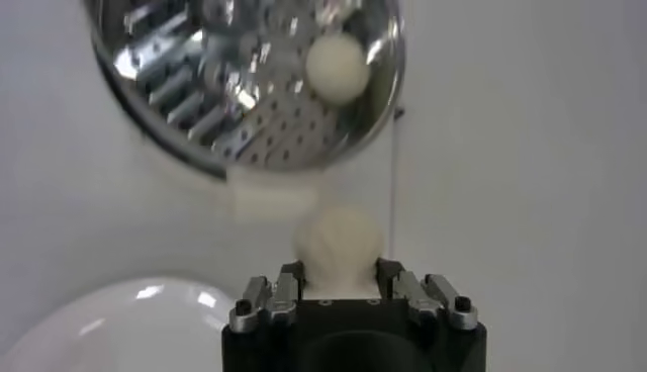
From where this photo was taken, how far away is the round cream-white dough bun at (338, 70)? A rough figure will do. 36 cm
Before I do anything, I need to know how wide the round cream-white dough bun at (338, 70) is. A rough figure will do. 7 cm
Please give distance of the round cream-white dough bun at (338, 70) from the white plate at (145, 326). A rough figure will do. 38 cm
